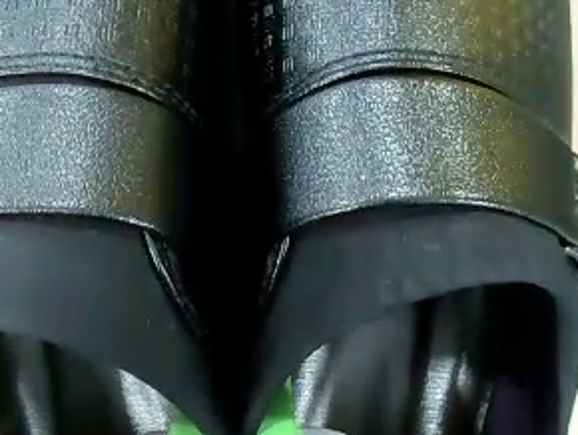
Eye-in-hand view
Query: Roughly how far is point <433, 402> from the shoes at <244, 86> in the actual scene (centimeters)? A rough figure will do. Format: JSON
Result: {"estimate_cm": 7}
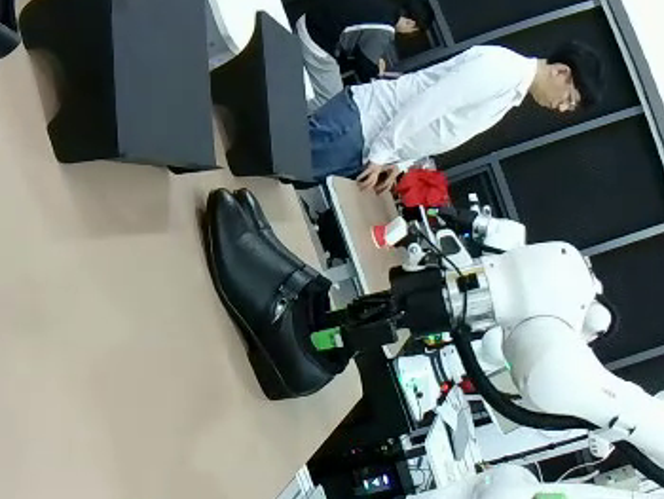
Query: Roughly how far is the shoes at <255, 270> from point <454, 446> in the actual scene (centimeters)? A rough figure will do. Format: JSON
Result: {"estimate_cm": 196}
